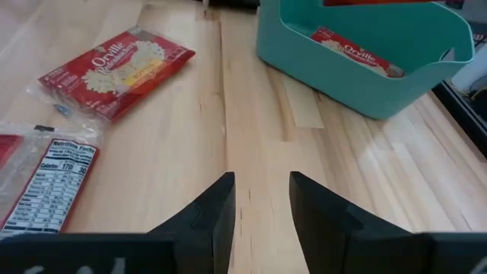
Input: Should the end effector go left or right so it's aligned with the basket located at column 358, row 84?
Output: right
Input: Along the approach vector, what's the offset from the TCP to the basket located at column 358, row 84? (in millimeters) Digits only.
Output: 235
